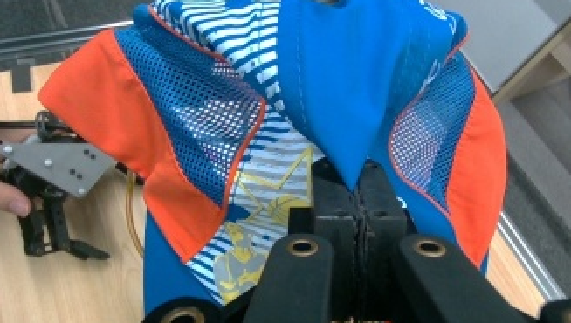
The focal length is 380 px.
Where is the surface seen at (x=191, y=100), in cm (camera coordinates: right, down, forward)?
(-3.1, -2.0, 12.9)

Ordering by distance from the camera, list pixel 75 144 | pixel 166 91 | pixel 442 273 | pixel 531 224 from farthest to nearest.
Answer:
pixel 531 224
pixel 75 144
pixel 166 91
pixel 442 273

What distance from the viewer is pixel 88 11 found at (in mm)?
1370

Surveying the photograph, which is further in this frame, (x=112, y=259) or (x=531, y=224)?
(x=531, y=224)

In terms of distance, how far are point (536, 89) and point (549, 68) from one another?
0.231 meters

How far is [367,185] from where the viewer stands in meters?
0.093

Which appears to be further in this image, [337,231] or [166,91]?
[166,91]

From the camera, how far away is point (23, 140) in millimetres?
364

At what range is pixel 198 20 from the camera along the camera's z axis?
0.116m

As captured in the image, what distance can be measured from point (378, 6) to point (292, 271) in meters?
0.092

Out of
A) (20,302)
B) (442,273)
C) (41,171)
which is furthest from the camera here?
(20,302)

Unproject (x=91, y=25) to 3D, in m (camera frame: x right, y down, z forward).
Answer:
(-0.662, -0.468, 1.345)

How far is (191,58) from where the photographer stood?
0.403 feet

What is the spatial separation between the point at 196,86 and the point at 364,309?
0.086 m

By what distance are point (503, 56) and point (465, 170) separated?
1514mm

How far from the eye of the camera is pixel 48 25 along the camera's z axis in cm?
130.7

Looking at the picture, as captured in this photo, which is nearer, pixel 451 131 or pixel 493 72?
pixel 451 131

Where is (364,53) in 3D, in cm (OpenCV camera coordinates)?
(2.4, -3.2, 11.2)

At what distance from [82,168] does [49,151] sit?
30 millimetres

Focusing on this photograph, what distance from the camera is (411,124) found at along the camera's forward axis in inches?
5.14

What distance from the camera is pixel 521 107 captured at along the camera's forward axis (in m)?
1.554

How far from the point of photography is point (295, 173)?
125mm

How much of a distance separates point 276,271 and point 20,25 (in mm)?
1561
